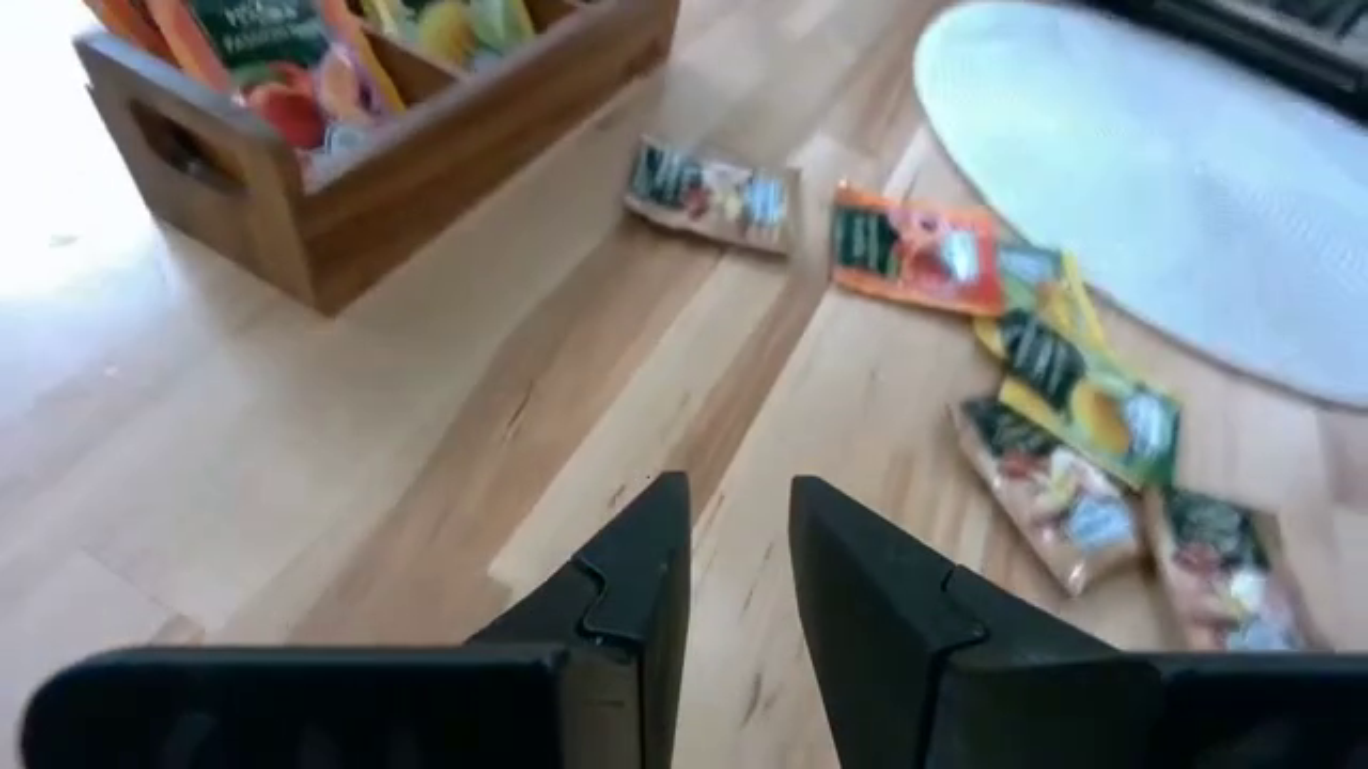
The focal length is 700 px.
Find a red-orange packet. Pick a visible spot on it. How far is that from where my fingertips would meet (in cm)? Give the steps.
Where the fingertips would meet: pixel (753, 512), depth: about 11.0 cm
Red-orange packet: pixel (913, 248), depth: about 30.7 cm
Ahead = object depth - fingertip depth = 30.7 - 11.0 = 19.7 cm
Right of the fingertips: about 9.0 cm
Down from the fingertips: about -8.2 cm
Total distance = sqrt(ahead^2 + right^2 + down^2) = sqrt(19.7^2 + 9.0^2 + (-8.2)^2) = 23.2 cm
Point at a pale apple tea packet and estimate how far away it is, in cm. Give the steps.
Location: (1065, 505)
Edges: (985, 397), (1115, 570)
Size in the image = sqrt((1115 - 985)^2 + (570 - 397)^2) = 216 px
Actual size: about 7.2 cm
Distance from the camera = focal length * actual size / size in the image = 700 * 7.2 / 216 = 23.3 cm
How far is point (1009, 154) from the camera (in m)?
0.381
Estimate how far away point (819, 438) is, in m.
0.242
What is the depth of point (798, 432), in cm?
24.2
